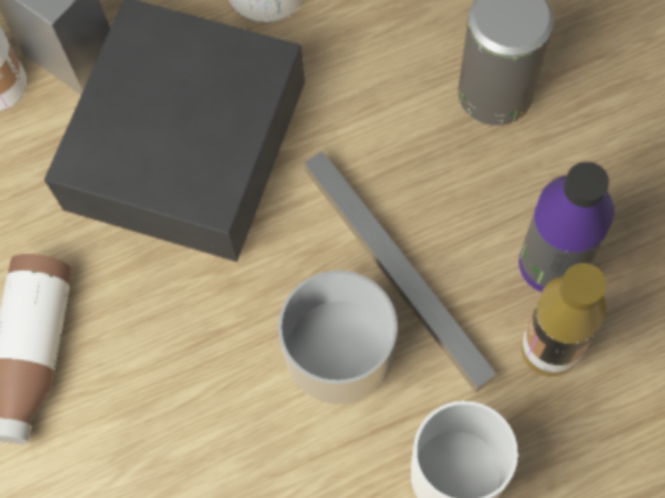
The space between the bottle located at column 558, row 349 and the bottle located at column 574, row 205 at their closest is 22 millimeters.
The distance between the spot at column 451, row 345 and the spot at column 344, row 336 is 87 millimeters.
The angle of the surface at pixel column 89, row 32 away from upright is 0 degrees.
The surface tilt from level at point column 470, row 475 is 0 degrees.
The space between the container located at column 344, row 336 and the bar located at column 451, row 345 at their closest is 24 millimeters.
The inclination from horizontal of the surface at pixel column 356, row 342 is 0 degrees.
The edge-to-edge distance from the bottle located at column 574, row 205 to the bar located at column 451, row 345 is 73 millimeters.
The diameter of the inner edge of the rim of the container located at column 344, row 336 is 85 millimeters.
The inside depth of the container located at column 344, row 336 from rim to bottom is 62 millimeters.
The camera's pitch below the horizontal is 68 degrees.
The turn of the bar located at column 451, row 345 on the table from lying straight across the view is 55 degrees.
